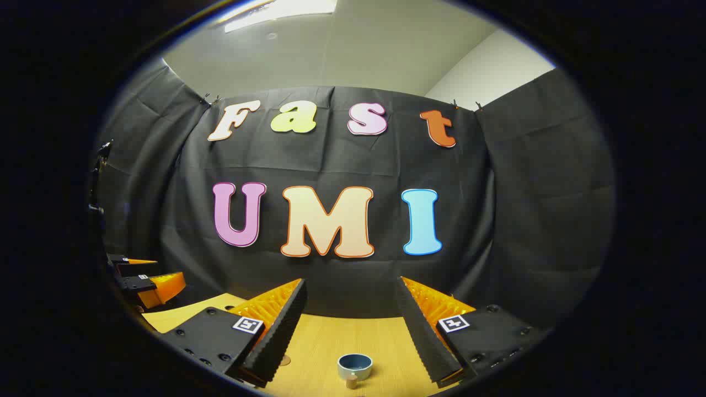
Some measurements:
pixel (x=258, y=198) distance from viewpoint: 63.3 cm
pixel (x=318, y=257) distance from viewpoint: 64.1 cm
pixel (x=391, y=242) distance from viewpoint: 66.0 cm
